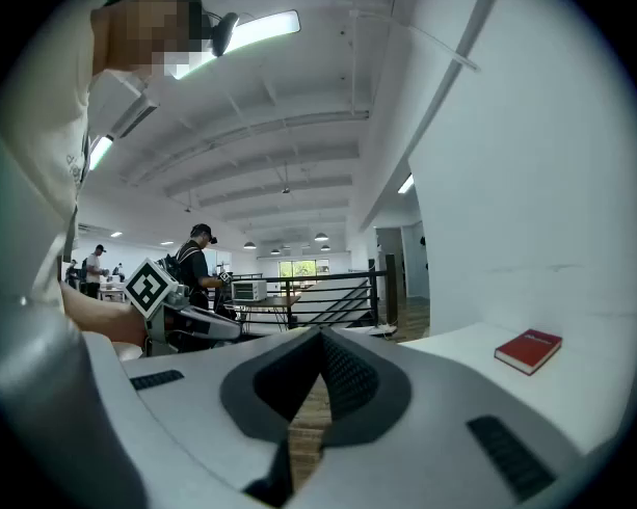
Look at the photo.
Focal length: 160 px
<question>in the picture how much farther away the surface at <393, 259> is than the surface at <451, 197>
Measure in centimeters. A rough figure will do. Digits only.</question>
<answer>150</answer>
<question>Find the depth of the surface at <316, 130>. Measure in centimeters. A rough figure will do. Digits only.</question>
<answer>241</answer>
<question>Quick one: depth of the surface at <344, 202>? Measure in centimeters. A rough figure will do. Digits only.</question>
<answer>519</answer>
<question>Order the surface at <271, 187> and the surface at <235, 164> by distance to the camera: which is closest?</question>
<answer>surface at <235, 164></answer>
